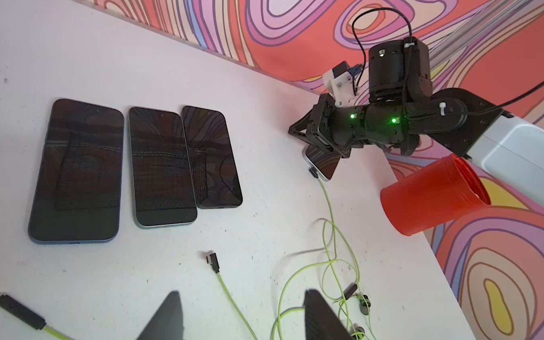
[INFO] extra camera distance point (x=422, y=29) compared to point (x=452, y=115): 34.2 centimeters
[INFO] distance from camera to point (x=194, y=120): 37.7 centimeters
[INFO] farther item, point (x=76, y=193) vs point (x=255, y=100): point (x=255, y=100)
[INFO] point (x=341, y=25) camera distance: 58.6 centimeters
